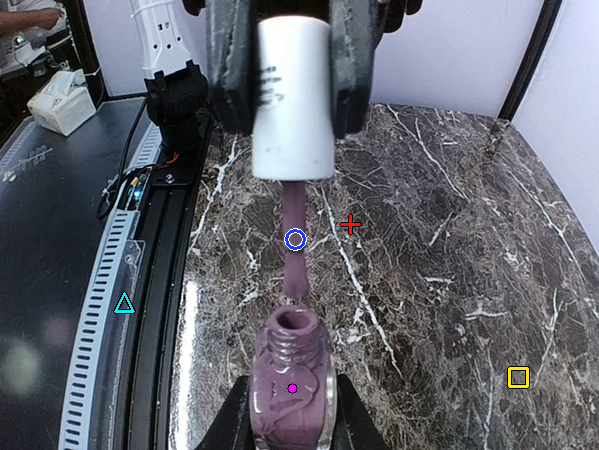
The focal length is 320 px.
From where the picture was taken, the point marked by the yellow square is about 0.292 meters away.
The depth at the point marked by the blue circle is 0.064 meters.
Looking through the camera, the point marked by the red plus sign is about 0.426 meters away.
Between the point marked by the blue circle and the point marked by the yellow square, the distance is 0.401 meters.
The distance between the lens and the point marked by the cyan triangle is 0.337 meters.
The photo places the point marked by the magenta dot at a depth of 0.065 meters.
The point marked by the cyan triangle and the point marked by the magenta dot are 0.340 meters apart.
